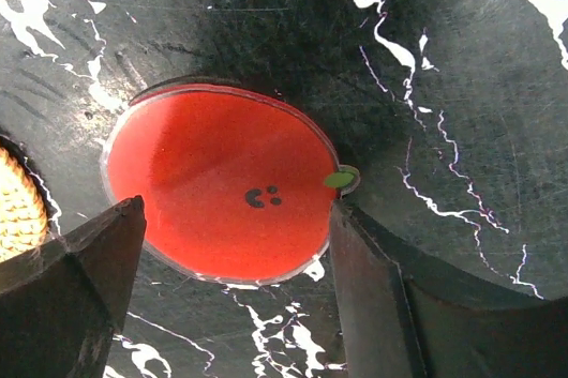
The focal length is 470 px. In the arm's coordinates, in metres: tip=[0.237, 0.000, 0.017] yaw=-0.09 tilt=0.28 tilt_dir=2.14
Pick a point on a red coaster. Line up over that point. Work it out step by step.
Red coaster: pixel (226, 160)
Spot straight below the gripper: (235, 199)
Offset right in the picture ≈ -0.003 m
Offset up in the picture ≈ 0.017 m
Picture right, in the arm's axes = (cos(yaw), sin(yaw)) = (cos(-0.09), sin(-0.09)) = (0.996, -0.090)
Picture up, in the arm's axes = (-sin(yaw), cos(yaw)) = (0.090, 0.996)
Move = offset right * picture right + offset up * picture up = -0.003 * (0.996, -0.090) + 0.017 * (0.090, 0.996) = (-0.001, 0.017) m
Target = tip + move = (0.237, 0.000) + (-0.001, 0.017) = (0.236, 0.017) m
Length of the move = sqrt((-0.001)^2 + 0.017^2) = 0.017 m
Lined up to begin with (within 0.02 m)? 0.017 < 0.02, so yes
